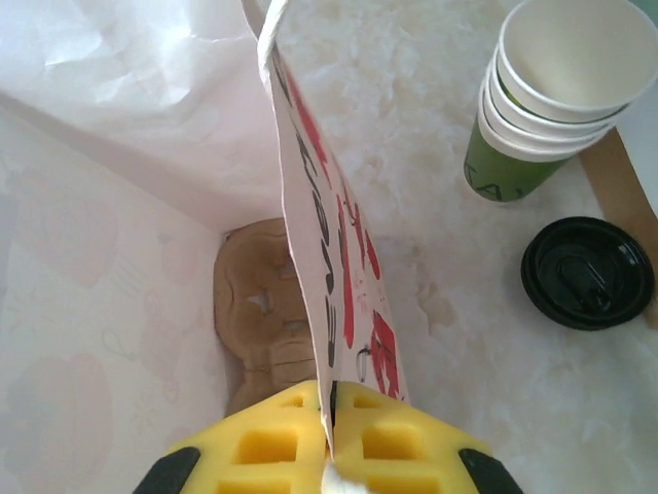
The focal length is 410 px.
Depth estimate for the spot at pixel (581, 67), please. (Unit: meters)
The spot at pixel (581, 67) sits about 0.23 meters away.
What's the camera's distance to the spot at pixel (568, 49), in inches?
The camera is 9 inches from the spot at pixel (568, 49).
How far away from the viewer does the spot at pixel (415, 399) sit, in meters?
Roughly 0.32 meters.
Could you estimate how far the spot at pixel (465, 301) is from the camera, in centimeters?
Somewhere near 34 centimeters.
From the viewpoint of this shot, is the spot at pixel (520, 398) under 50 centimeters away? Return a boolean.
True
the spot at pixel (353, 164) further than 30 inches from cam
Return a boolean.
False
